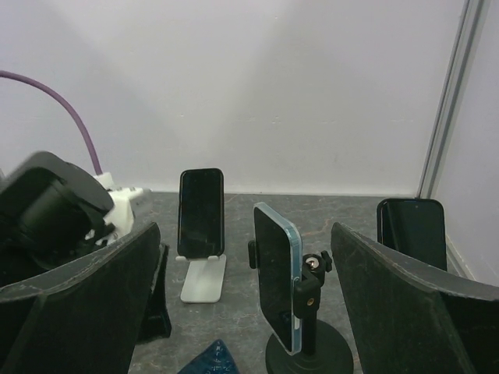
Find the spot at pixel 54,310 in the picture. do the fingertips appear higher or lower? higher
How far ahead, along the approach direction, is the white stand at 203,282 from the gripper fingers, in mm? approximately 134 mm
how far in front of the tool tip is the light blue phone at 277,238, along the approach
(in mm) approximately 61 mm
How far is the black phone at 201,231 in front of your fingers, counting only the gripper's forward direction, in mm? approximately 185 mm
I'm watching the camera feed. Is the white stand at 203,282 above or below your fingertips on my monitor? below
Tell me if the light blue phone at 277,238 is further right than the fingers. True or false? true
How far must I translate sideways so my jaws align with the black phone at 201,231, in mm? left: 72 mm
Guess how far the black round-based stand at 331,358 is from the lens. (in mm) approximately 382 mm
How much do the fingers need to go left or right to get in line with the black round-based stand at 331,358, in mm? right: 108 mm
